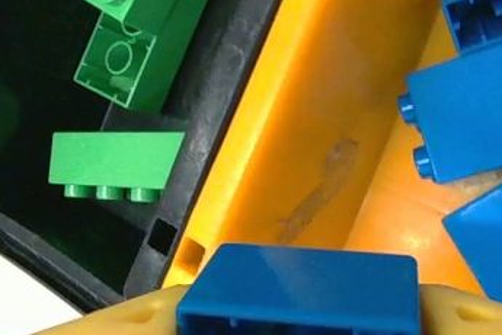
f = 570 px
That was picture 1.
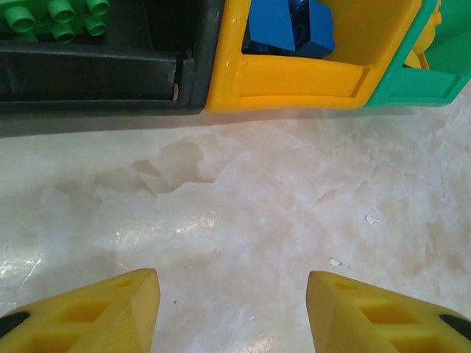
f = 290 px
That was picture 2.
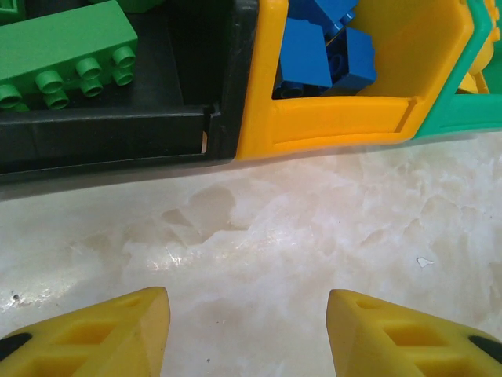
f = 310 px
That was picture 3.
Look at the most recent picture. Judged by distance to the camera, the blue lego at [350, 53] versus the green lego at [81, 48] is farther.
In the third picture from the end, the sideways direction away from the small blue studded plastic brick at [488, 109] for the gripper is left.
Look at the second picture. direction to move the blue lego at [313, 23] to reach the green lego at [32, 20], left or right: left
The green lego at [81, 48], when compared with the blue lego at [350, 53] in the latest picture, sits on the left.
